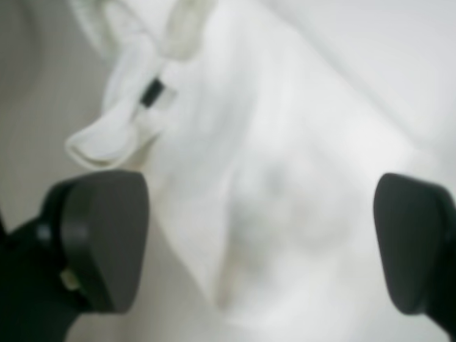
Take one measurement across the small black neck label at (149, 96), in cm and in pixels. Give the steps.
True span ≈ 2.8 cm
Opposite edges: (143, 105), (160, 81)
Span in pixels = √((160 − 143)² + (105 − 81)²) = 29 px
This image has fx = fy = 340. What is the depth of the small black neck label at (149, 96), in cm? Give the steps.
Depth = focal length × true span ÷ span in pixels = 340 × 2.8 ÷ 29 = 32.8 cm
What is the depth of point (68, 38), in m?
0.399
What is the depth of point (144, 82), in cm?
31.3
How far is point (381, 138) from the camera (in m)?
0.256
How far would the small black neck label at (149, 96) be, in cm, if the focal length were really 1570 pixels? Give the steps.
Depth = focal length × true span ÷ span in pixels = 1570 × 2.8 ÷ 29 = 151.6 cm
